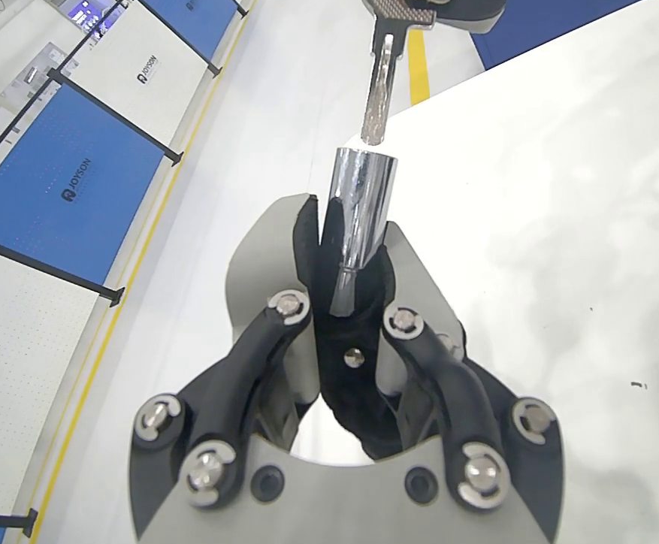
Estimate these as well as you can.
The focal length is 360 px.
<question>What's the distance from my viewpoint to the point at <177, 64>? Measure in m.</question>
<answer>3.58 m</answer>
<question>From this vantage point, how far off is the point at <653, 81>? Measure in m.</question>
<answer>0.39 m</answer>
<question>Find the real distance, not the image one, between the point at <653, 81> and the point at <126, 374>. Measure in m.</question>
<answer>2.59 m</answer>
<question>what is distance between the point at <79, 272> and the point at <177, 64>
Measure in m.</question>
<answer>2.35 m</answer>
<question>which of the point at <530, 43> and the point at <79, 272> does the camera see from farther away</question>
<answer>The point at <79, 272></answer>
